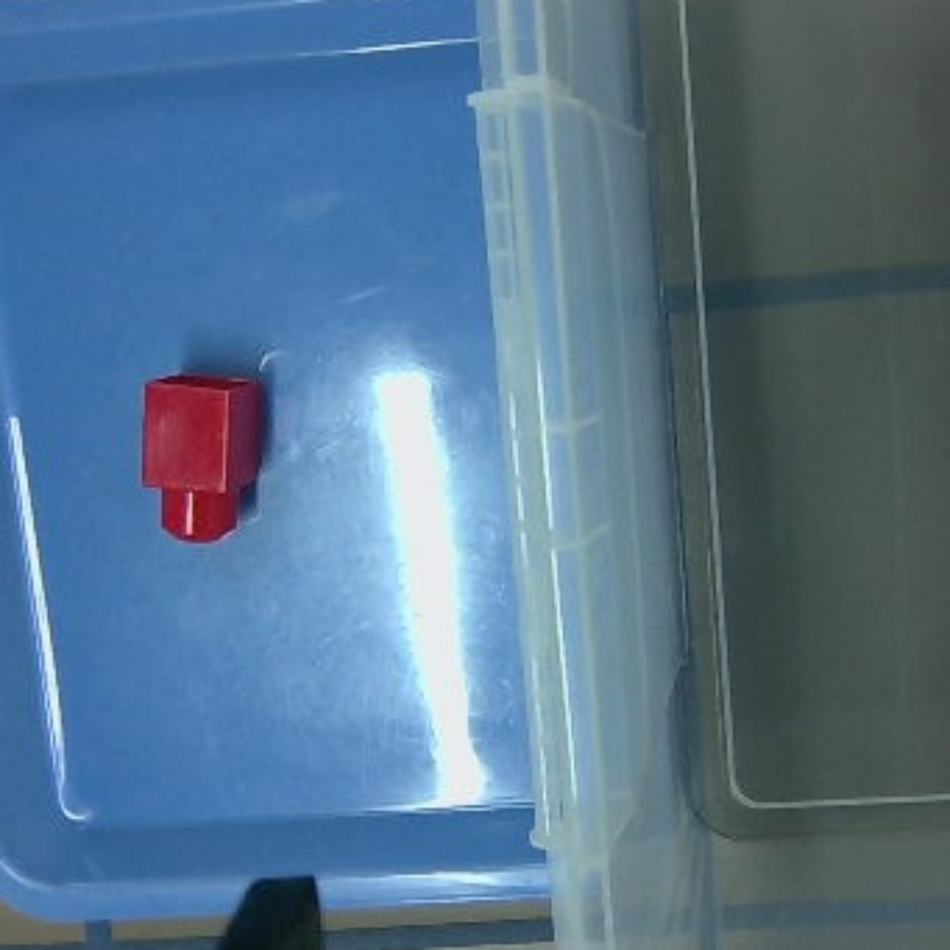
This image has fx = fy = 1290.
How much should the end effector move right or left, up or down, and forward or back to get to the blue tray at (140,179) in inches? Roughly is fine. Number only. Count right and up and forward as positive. [-7, 5, 13]
